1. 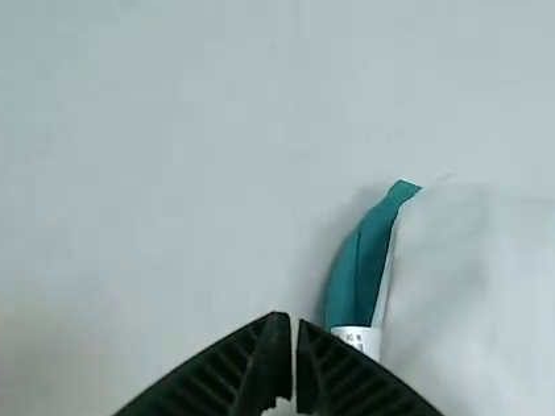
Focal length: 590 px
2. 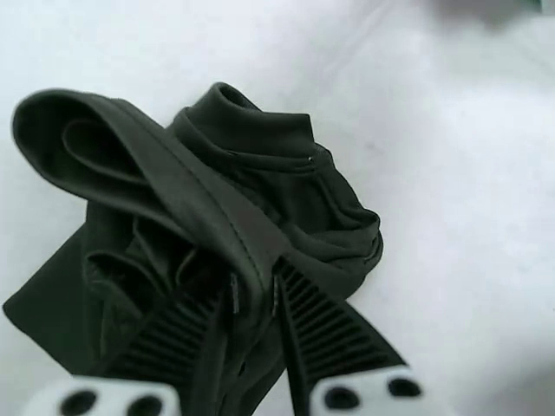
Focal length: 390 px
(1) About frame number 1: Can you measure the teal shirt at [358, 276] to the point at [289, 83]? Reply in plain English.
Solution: The teal shirt at [358, 276] and the point at [289, 83] are 4.4 in apart.
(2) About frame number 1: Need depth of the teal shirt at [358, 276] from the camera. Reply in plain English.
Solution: The distance from the camera to the teal shirt at [358, 276] is 8.9 in.
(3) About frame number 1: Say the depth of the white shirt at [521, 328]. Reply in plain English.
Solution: The distance from the camera to the white shirt at [521, 328] is 7.4 in.
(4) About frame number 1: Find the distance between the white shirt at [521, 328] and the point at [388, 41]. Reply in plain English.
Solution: The vector from the white shirt at [521, 328] to the point at [388, 41] has a length of 7.3 in.
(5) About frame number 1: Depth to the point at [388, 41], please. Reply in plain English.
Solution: Relative to the camera, the point at [388, 41] sits at a depth of 12.6 in.
